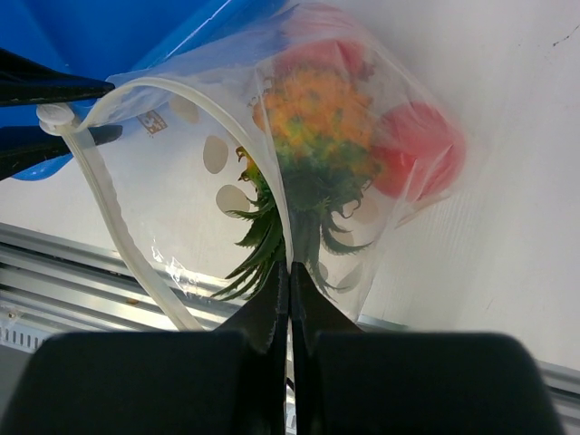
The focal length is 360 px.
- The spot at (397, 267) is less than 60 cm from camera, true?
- Yep
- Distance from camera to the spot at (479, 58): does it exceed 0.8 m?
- Nope
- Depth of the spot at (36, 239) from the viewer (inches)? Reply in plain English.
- The spot at (36, 239) has a depth from the camera of 17.1 in.
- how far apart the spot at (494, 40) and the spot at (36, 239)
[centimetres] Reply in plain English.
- A string stretched from the spot at (494, 40) to the spot at (36, 239) would measure 54.4 cm.
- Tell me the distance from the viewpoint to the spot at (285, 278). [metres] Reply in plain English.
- The estimated depth of the spot at (285, 278) from the camera is 0.119 m.
